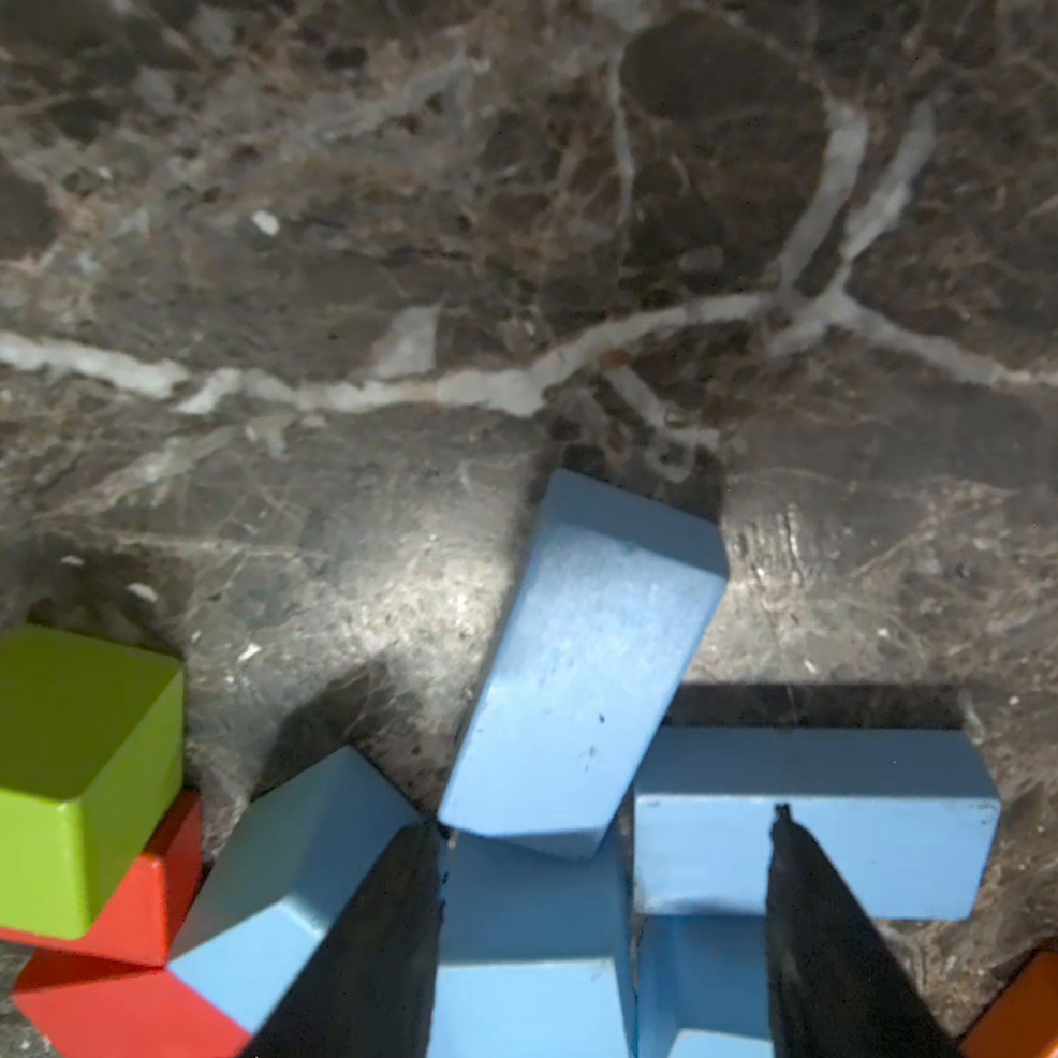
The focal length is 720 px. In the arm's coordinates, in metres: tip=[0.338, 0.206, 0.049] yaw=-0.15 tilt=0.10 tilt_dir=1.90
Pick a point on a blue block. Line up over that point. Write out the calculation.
Blue block: pixel (622, 587)
Where the gripper would land: (606, 729)
Error right in the image ≈ 0.002 m
Error up in the image ≈ 0.025 m
Image right, in the arm's axes = (cos(yaw), sin(yaw)) = (cos(-0.15), sin(-0.15)) = (0.989, -0.149)
Image up, in the arm's axes = (-sin(yaw), cos(yaw)) = (0.149, 0.989)
Move = error right · image right + error up · image up = 0.002 · (0.989, -0.149) + 0.025 · (0.149, 0.989) = (0.006, 0.024) m
New position = tip + move = (0.338, 0.206) + (0.006, 0.024) = (0.344, 0.230) m
Distance to move = √(0.006² + 0.024²) = 0.025 m
Already lined up (within 0.02 m)? 0.025 ≥ 0.02, so no
